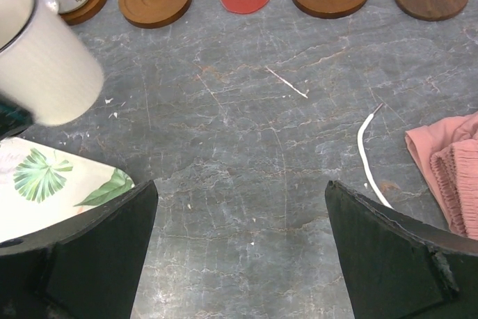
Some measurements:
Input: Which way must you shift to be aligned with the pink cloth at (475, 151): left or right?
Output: right
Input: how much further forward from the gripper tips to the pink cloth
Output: 9.1 centimetres
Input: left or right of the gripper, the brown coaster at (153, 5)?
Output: left
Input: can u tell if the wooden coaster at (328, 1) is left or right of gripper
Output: right
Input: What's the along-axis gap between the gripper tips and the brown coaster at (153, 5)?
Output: 35.9 centimetres
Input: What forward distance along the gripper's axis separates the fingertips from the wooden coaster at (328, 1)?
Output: 32.7 centimetres
